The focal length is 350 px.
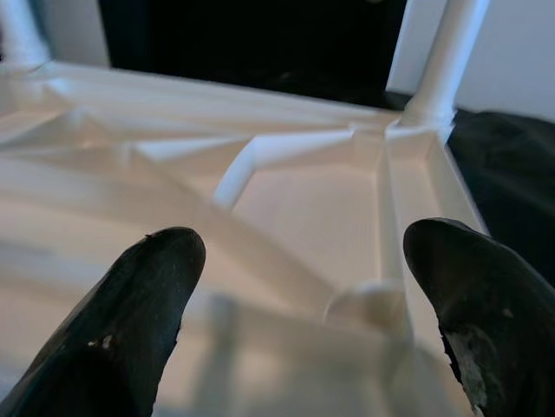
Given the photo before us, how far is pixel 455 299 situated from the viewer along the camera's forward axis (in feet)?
0.249

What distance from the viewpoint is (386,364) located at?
0.134 metres

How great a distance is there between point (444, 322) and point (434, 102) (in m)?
0.285

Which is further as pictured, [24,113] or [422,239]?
[24,113]

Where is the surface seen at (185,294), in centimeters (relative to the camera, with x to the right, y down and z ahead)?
(-2.4, 2.3, 9.0)

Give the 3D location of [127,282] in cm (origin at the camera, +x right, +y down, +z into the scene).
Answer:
(-2.9, 1.5, 6.7)

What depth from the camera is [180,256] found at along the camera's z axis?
0.283ft

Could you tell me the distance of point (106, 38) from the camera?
0.891 metres

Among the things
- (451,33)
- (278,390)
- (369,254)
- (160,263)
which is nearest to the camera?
(160,263)

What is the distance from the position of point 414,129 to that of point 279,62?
56.5 cm

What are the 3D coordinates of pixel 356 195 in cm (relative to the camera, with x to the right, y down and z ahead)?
(6.0, -0.7, 26.6)

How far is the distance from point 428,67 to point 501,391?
313mm

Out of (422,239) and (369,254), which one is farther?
(369,254)

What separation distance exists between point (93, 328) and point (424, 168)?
0.296 metres

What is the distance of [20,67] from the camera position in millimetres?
418

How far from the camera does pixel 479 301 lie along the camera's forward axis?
0.069 metres

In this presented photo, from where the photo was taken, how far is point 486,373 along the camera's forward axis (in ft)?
0.215

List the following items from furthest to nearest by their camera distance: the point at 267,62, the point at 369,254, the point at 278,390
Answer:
the point at 267,62
the point at 369,254
the point at 278,390

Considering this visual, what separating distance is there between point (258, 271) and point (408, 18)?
0.594 metres

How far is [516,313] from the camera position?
2.42 inches

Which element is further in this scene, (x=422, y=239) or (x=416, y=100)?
(x=416, y=100)

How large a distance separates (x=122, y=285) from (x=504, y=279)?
0.073 m

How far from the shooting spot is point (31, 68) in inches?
16.59
